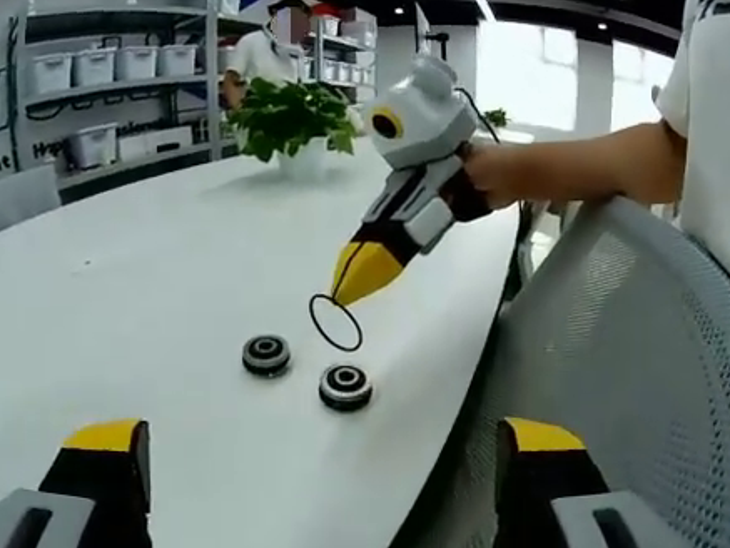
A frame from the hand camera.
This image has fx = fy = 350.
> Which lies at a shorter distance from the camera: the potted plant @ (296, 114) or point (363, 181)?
the potted plant @ (296, 114)
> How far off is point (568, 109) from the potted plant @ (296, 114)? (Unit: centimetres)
532.7 centimetres
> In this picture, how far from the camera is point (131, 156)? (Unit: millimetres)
1991 millimetres
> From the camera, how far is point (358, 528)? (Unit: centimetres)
17.6 centimetres
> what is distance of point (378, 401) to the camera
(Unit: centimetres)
27.6 centimetres
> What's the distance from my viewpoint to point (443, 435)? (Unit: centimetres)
24.6 centimetres
